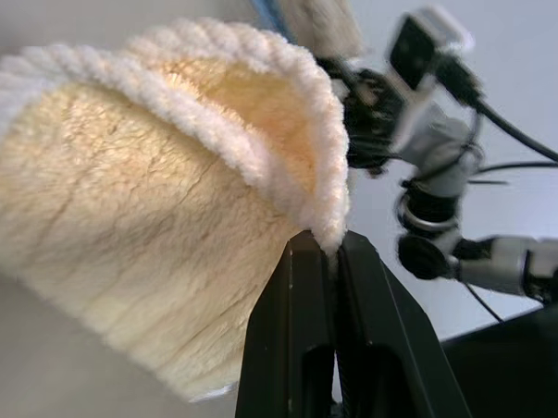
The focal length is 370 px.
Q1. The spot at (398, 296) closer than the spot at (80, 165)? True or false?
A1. true

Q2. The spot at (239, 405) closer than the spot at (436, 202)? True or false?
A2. true

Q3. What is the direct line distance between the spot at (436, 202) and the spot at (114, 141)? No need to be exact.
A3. 34cm

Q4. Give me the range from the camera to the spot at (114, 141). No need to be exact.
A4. 10cm

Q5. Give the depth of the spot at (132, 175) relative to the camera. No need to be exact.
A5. 11cm

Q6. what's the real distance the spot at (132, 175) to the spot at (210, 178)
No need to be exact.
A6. 2cm

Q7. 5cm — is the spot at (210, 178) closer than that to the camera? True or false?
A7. false

